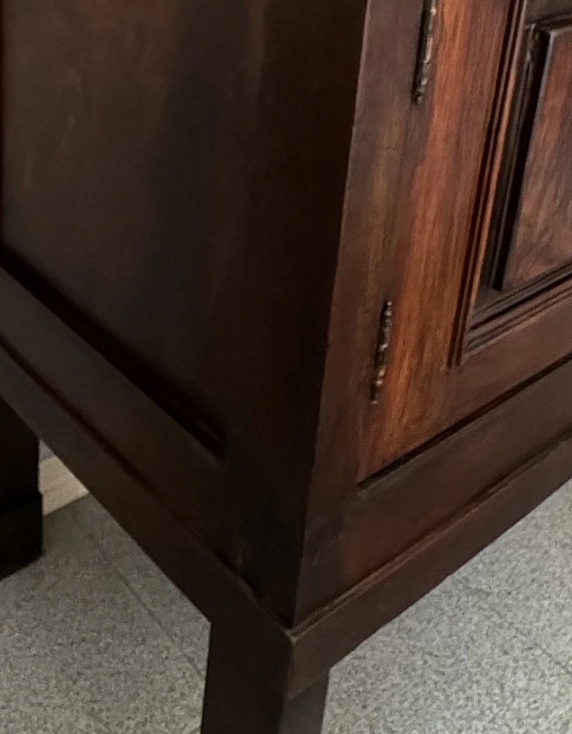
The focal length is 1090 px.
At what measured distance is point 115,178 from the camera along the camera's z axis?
771 millimetres

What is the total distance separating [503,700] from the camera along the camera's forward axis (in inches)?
43.0

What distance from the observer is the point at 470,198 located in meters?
0.66

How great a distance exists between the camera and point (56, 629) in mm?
1126

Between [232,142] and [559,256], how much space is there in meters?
0.27

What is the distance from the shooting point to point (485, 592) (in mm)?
1233

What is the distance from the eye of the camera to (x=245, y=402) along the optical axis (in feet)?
2.23

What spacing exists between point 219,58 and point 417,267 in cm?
17

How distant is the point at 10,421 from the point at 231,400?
1.47 feet

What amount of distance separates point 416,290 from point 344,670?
59 cm

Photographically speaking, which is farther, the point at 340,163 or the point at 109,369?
the point at 109,369

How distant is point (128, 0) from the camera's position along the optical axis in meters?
0.71

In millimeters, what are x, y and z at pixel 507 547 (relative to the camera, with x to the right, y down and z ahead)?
(266, 216, 1299)

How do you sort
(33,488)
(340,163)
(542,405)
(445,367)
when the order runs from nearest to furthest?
1. (340,163)
2. (445,367)
3. (542,405)
4. (33,488)

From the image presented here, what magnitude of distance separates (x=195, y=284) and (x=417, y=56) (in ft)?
0.74

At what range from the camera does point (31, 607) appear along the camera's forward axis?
115cm

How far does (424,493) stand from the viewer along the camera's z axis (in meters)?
0.75

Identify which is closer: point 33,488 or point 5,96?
point 5,96

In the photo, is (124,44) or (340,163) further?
(124,44)

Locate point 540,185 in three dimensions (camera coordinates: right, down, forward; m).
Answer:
(0.17, -0.12, 0.71)

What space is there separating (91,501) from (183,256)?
2.07 feet

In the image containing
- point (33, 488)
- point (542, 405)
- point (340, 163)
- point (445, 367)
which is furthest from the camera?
point (33, 488)

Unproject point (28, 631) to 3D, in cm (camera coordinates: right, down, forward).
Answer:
(-26, 26, 112)
